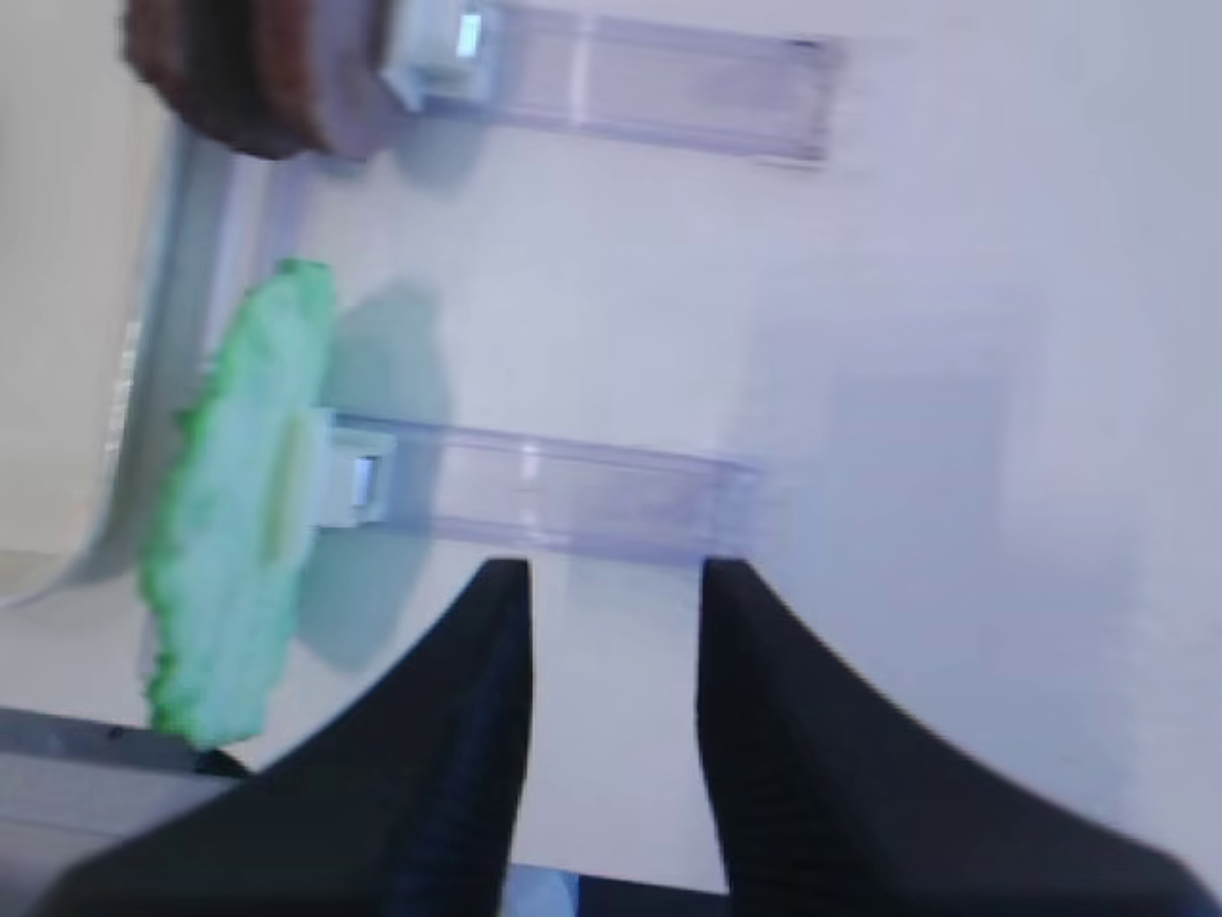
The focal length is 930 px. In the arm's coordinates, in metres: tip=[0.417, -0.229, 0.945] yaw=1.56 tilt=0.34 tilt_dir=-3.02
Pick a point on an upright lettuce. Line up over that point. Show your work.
Upright lettuce: at (239, 505)
Spot straight below the gripper: (635, 513)
Error right in the picture ≈ -0.088 m
Error up in the picture ≈ 0.011 m
Picture right, in the arm's axes = (cos(yaw), sin(yaw)) = (cos(1.56), sin(1.56)) = (0.011, 1.000)
Picture up, in the arm's axes = (-sin(yaw), cos(yaw)) = (-1.000, 0.011)
Move = error right × picture right + error up × picture up = -0.088 × (0.011, 1.000) + 0.011 × (-1.000, 0.011) = (-0.012, -0.088) m
New position = tip + move = (0.417, -0.229) + (-0.012, -0.088) = (0.405, -0.317) m
Distance to move = √((-0.012)² + (-0.088)²) = 0.089 m
Already lined up (within 0.02 m)? 0.089 ≥ 0.02, so no
